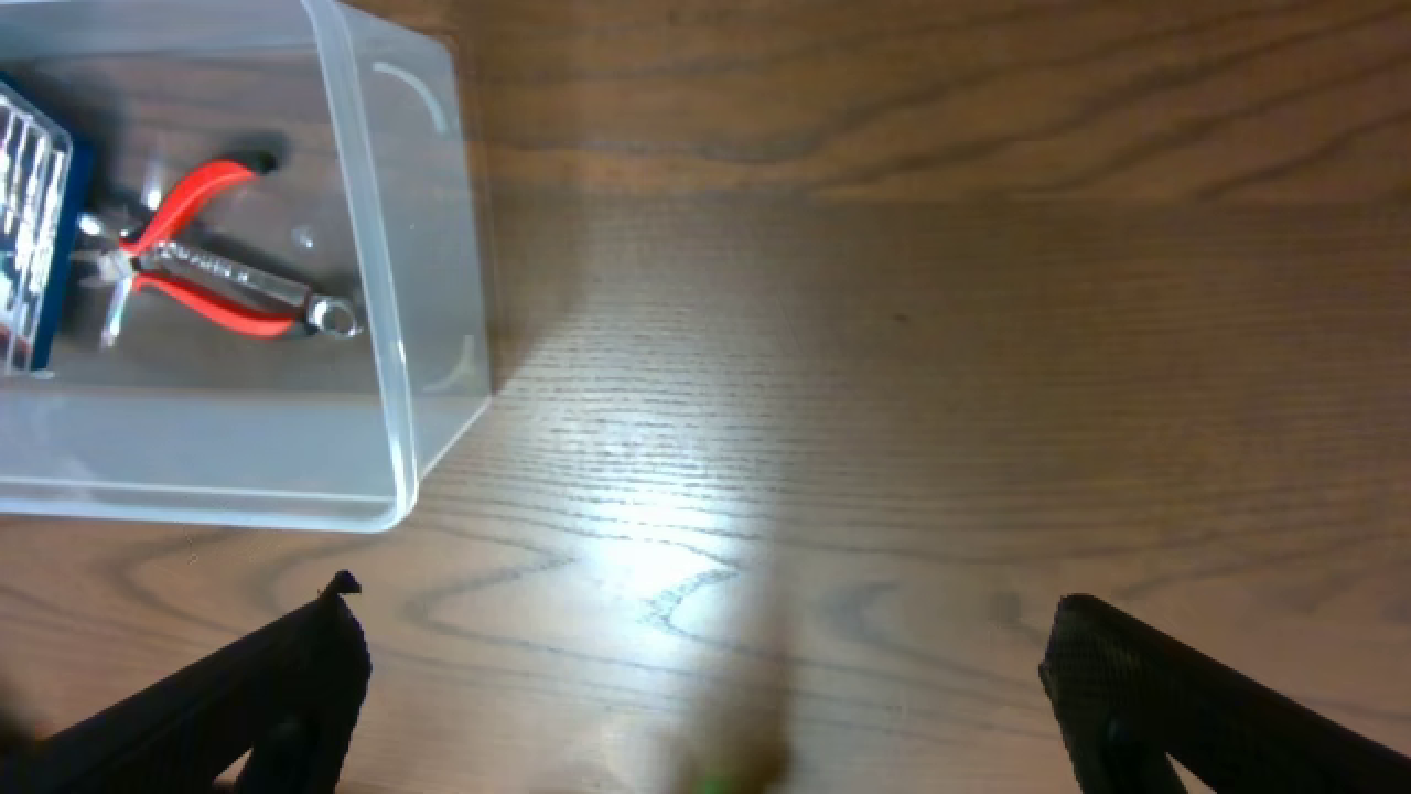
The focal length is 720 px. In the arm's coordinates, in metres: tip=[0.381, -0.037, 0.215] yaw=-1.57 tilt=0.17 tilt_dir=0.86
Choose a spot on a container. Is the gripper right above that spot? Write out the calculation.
Container: pixel (203, 426)
Where the gripper would land: (770, 312)
Error right in the picture: about -0.276 m
Error up in the picture: about -0.063 m
Picture right, in the arm's axes = (cos(yaw), sin(yaw)) = (cos(-1.57), sin(-1.57)) = (0.001, -1.000)
Picture up, in the arm's axes = (-sin(yaw), cos(yaw)) = (1.000, 0.001)
Move = error right * picture right + error up * picture up = -0.276 * (0.001, -1.000) + (-0.063) * (1.000, 0.001) = (-0.063, 0.276) m
Goal = tip + move = (0.381, -0.037) + (-0.063, 0.276) = (0.318, 0.239) m
Distance to move = sqrt((-0.063)^2 + 0.276^2) = 0.283 m
Lined up (within 0.02 m)? 0.283 >= 0.02, so no
